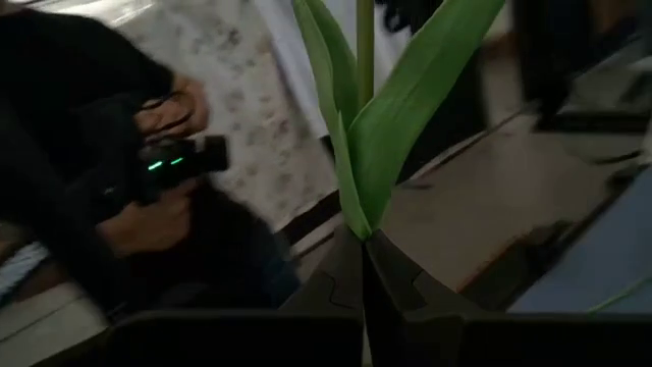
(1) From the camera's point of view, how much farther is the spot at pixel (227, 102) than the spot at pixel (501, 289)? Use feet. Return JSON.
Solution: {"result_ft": 5.0}
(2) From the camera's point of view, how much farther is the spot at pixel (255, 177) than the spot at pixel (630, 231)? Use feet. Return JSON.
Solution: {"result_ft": 5.6}
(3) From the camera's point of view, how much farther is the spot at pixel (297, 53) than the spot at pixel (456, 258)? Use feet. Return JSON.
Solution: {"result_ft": 1.2}
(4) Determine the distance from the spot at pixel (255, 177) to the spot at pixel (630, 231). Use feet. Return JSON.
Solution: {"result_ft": 6.3}
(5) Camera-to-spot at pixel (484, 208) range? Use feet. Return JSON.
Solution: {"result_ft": 6.5}
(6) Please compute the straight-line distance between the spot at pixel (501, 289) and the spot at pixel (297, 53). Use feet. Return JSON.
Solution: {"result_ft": 6.3}
